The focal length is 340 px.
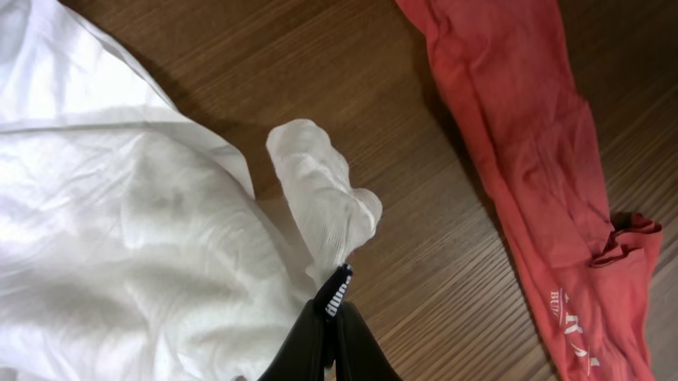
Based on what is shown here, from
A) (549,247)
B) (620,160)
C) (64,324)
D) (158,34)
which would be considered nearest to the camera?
(64,324)

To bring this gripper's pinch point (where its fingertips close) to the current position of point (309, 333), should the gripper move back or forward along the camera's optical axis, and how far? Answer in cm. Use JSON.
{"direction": "back", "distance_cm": 2.3}

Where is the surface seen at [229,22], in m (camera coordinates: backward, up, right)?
(-0.282, 0.138, -0.088)

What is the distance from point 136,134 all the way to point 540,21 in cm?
34.1

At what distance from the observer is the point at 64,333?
24.1 centimetres

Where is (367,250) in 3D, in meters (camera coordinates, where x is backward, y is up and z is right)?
(-0.300, -0.053, 0.027)

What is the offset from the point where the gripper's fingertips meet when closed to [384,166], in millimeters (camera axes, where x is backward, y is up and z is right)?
(-208, 55, 43)

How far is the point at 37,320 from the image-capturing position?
9.53 inches

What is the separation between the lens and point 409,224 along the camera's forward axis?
0.306 metres

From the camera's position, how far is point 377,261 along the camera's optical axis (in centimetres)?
30.2

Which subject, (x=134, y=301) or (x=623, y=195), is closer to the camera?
(x=134, y=301)

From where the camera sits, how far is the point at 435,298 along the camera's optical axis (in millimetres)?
310

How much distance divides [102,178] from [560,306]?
403 mm

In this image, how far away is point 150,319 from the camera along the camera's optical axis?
0.249 metres

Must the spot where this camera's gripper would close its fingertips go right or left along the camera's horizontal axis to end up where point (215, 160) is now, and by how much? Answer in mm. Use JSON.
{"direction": "left", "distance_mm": 91}

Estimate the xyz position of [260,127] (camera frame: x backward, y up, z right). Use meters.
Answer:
(-0.286, 0.052, -0.063)

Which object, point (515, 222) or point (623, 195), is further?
point (623, 195)

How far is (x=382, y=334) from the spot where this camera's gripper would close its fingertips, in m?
0.233

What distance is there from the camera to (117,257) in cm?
25.6

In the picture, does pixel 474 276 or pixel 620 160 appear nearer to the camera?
pixel 474 276

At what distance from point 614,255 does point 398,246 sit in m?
0.191

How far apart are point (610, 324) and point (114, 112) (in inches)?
17.90

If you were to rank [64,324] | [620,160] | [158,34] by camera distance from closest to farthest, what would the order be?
1. [64,324]
2. [158,34]
3. [620,160]

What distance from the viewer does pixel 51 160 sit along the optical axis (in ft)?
0.814

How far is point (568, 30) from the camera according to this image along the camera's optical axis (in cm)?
32.9

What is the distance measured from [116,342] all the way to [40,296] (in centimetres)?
6.5

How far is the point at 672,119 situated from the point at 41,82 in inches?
22.10
